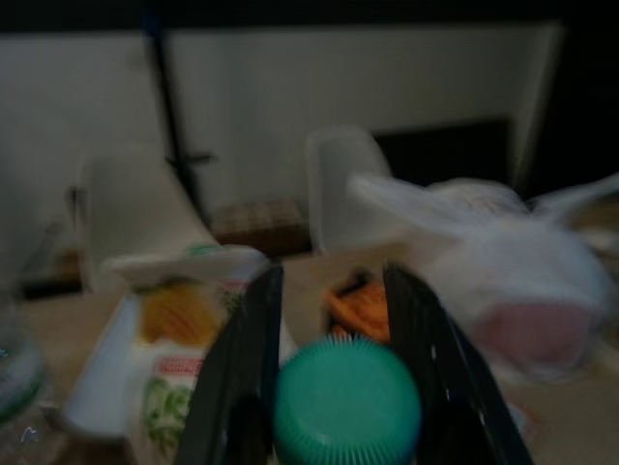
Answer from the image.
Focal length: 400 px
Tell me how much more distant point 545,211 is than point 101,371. 3.4 inches
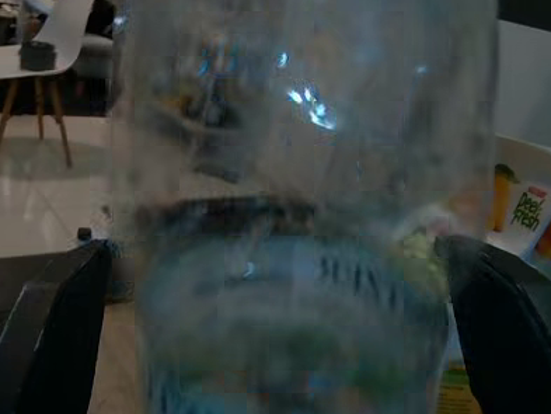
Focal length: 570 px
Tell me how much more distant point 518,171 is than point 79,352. 7.3 inches
